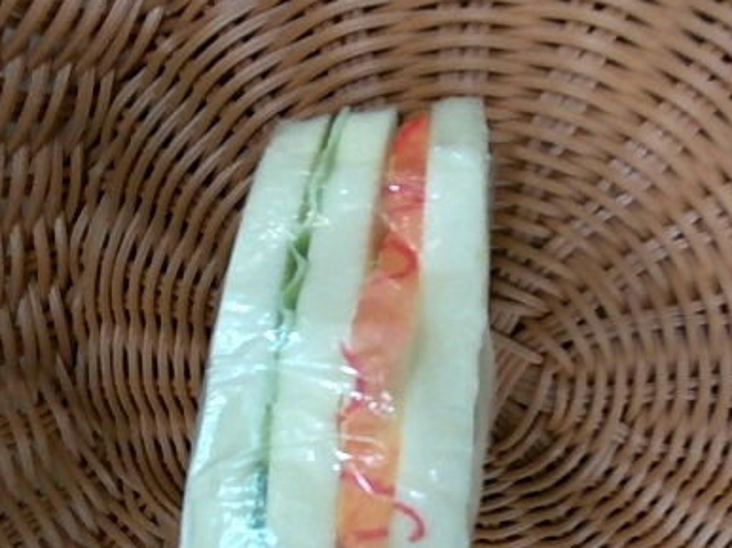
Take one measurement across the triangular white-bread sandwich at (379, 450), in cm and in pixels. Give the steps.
Real size: about 4.6 cm
Edges: (200, 431), (481, 462)
Apparent size = sqrt((481 - 200)^2 + (462 - 431)^2) = 283 px
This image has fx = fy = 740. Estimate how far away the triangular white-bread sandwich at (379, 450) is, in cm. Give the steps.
Distance = focal length * real size / apparent size = 740 * 4.6 / 283 = 12.0 cm
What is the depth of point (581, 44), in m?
0.161
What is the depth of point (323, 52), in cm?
16.9
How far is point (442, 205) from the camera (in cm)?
13.2
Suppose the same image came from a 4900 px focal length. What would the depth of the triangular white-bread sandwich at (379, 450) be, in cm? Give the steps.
Distance = focal length * real size / apparent size = 4900 * 4.6 / 283 = 79.6 cm
